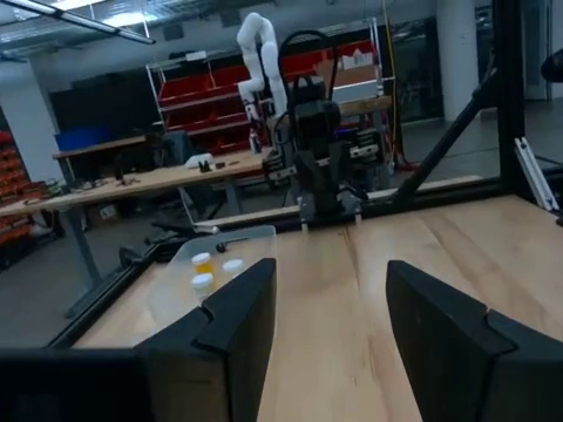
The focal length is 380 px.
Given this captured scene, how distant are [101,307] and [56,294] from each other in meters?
2.870

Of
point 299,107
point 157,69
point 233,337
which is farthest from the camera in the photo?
point 157,69

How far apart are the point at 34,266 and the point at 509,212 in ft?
14.147

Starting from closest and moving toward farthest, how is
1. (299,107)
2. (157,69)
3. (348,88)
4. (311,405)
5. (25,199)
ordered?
(311,405)
(299,107)
(348,88)
(25,199)
(157,69)

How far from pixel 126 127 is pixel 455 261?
16.194 ft

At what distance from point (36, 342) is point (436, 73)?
506.1 cm

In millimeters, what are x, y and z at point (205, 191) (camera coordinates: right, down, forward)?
(-706, -181, 3640)

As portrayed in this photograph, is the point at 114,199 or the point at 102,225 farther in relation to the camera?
the point at 102,225

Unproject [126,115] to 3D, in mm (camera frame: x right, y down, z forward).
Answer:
(-1914, -1182, 4819)

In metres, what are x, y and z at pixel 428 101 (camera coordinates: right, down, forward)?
(1.974, -1.467, 4.974)

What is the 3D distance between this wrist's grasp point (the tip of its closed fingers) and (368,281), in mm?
429

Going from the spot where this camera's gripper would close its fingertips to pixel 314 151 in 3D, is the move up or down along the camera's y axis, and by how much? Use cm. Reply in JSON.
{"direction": "up", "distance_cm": 11.1}

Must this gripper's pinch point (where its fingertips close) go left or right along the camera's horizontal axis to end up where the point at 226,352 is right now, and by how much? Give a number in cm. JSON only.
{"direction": "left", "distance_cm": 2.5}

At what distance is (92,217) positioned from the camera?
461.6 centimetres

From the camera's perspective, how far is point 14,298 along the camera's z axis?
317.2cm

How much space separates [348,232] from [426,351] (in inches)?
24.84

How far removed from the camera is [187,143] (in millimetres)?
3455

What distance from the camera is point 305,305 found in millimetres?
499

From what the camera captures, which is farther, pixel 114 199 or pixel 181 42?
pixel 181 42

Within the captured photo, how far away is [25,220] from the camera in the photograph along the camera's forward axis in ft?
14.017

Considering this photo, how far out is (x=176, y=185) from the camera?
2.287 meters

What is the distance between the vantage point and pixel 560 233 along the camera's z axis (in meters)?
0.523

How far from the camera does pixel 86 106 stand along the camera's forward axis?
4863mm

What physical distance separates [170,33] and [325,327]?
5.365m

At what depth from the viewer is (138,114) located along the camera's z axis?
4.802m

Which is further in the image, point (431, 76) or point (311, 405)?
point (431, 76)

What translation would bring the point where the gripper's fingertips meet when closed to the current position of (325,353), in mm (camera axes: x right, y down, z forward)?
(31, 132, 292)
